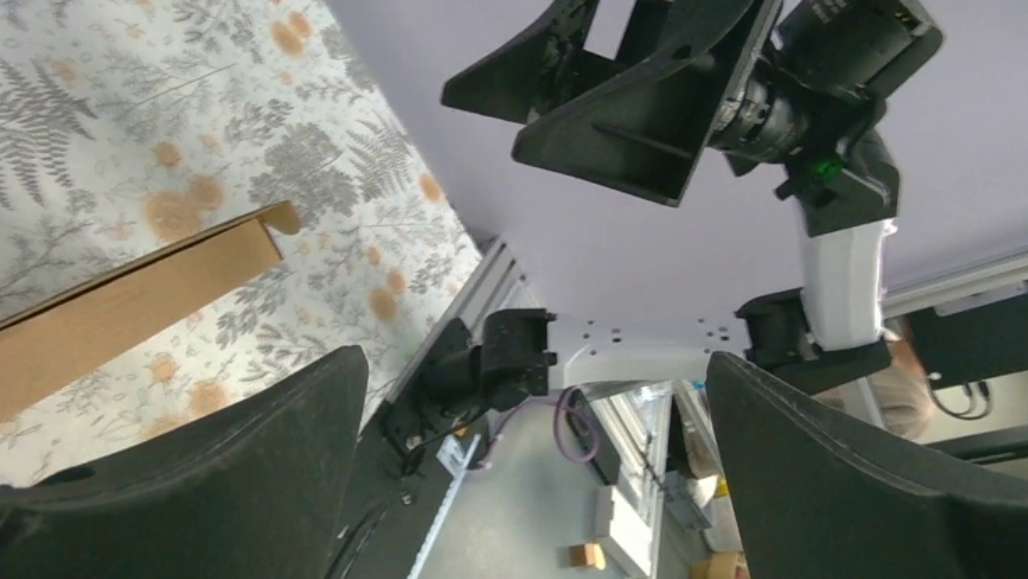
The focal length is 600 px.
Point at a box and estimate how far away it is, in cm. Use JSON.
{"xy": [25, 357], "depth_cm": 22.9}
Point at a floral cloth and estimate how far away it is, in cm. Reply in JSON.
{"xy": [169, 102], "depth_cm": 48.7}
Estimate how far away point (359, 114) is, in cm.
70.9
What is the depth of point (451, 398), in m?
0.617
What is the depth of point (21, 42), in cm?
40.2
